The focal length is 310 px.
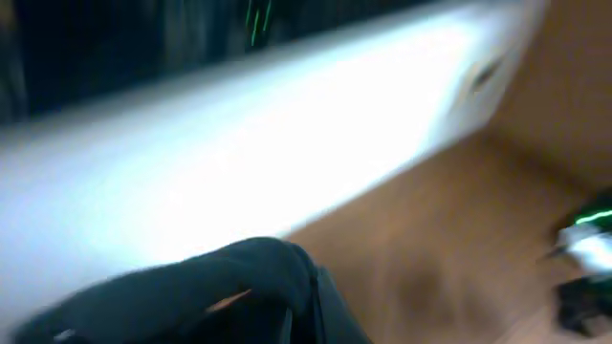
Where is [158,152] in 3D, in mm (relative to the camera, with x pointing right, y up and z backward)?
(-210, 29, -436)

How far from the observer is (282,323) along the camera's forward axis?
0.203 ft

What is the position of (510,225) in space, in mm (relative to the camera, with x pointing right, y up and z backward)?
(480, -124, -728)

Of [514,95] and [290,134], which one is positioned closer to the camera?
[290,134]

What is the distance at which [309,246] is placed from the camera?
2.300 feet

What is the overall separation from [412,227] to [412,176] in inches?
6.81

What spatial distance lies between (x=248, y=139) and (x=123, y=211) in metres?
0.215

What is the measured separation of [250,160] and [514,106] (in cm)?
82.2

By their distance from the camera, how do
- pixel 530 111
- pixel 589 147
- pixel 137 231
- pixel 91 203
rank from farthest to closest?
pixel 530 111 > pixel 589 147 > pixel 137 231 > pixel 91 203

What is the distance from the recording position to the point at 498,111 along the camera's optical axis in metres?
0.956

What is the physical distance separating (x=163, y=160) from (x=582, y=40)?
941mm

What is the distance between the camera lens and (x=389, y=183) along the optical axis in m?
0.830

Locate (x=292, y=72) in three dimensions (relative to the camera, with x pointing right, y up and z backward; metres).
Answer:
(-0.024, 0.157, -0.483)

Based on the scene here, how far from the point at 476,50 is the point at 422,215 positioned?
1.360ft

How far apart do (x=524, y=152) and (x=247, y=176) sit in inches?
32.71

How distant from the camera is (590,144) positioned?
78.9 cm

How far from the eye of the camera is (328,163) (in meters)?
0.672

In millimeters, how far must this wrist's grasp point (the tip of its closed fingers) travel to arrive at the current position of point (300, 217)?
646

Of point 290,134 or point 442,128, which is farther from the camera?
point 442,128

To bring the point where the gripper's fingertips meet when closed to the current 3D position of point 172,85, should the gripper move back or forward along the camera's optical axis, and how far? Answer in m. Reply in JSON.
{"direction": "forward", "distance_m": 0.323}

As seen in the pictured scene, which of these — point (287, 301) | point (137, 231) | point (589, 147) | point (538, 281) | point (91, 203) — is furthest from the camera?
point (589, 147)

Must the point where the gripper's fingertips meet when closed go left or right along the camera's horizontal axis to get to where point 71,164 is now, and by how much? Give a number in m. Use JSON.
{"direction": "left", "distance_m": 0.291}

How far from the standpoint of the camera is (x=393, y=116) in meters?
0.700

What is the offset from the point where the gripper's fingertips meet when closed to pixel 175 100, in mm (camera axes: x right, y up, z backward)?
(-174, 130, -317)

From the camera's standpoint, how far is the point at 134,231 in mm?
491

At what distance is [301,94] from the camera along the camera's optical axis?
0.517 meters

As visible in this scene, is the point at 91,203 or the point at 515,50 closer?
the point at 91,203
